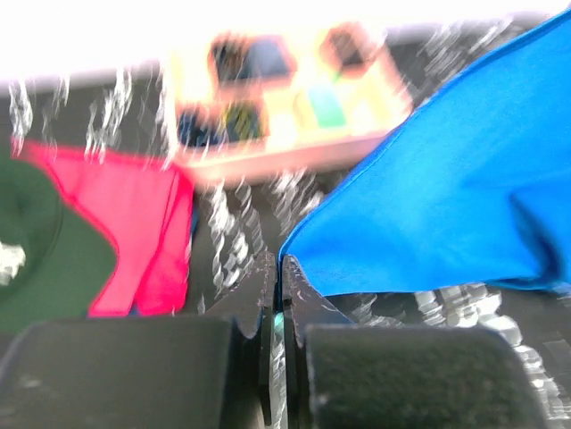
Q1. Estimate, in the real 3D scene, the distance from the surface at <79, 275> to the surface at <177, 265>. [cm] Format: JSON
A1. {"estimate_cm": 10.7}

Q2. Order the surface at <319, 51> and the surface at <177, 265> by distance to the camera: which is closest? Format: JSON
A2. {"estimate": "surface at <177, 265>"}

Q3. Let me know the depth of the surface at <237, 106>. [cm] Format: JSON
A3. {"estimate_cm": 49.9}

Q4. As seen in the photo, which lies farther from the camera: the surface at <82, 282> or the surface at <177, 110>? Format: JSON
A4. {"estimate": "surface at <177, 110>"}

Q5. What's the distance from my viewpoint to the surface at <256, 25> in cm? Format: JSON
A5. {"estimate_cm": 56.9}

Q6. How far does the surface at <79, 275> lie from the point of view of this shot in cm? Format: JSON
A6. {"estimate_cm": 39.0}

Q7. Not the pixel distance, the real one: how far is the surface at <177, 110> from the surface at <237, 106> in cm? Format: JSON
A7. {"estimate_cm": 8.3}

Q8. How distant is the surface at <319, 51> from the surface at <82, 282> in cm? Format: JSON
A8. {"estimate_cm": 46.7}

